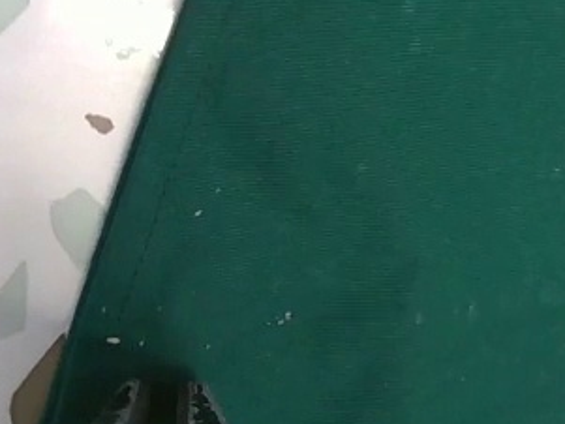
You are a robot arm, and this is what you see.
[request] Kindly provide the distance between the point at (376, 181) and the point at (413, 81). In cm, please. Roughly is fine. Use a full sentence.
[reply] As the crow flies, the point at (376, 181) to the point at (413, 81) is 2 centimetres.
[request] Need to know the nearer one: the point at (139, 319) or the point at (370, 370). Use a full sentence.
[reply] From the camera's viewpoint, the closer of the point at (139, 319) and the point at (370, 370) is the point at (139, 319).
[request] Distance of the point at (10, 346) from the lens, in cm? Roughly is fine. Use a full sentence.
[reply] The camera's distance to the point at (10, 346) comes out to 14 centimetres.
